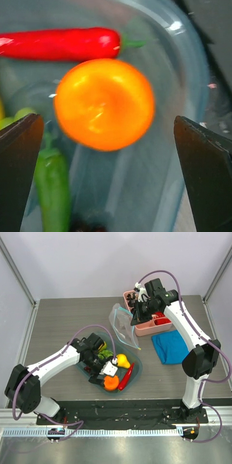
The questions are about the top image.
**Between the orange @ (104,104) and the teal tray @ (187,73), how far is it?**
10.6 cm.

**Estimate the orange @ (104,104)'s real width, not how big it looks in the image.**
8.2 cm.

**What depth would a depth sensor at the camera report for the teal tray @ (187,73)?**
24.2 cm.

